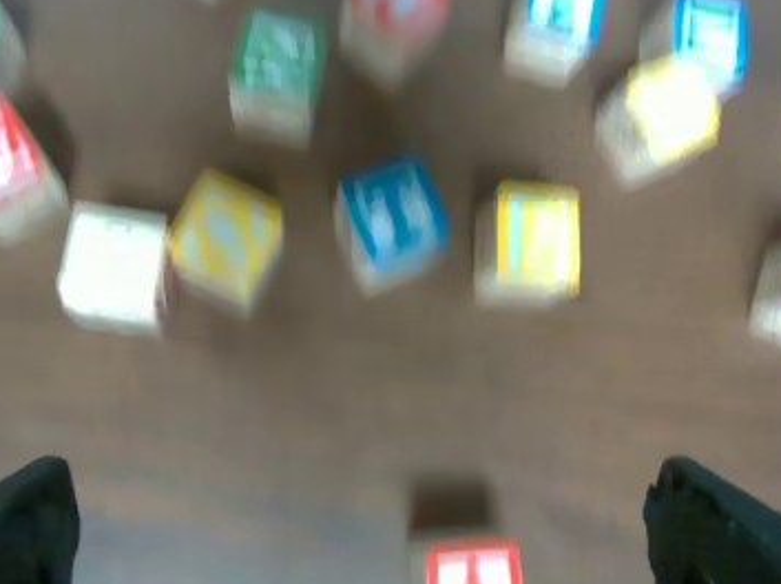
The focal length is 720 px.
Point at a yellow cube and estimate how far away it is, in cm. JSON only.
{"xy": [226, 233], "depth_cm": 23.6}
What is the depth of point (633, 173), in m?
0.292
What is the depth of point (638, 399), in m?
0.272
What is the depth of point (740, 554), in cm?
6.9
